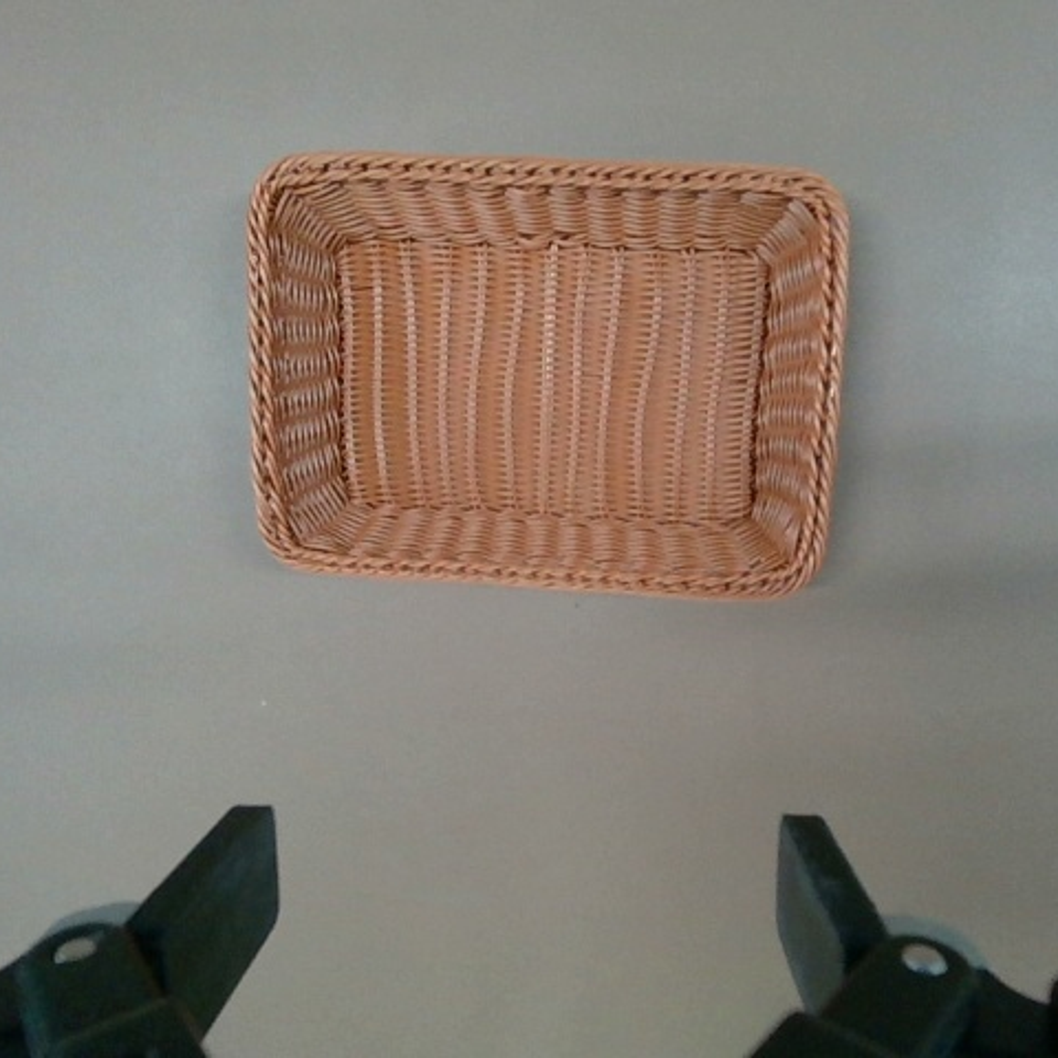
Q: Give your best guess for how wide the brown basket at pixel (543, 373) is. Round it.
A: about 10 inches
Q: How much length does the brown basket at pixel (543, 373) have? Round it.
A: about 14 inches
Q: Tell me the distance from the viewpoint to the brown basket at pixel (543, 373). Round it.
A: about 22 inches
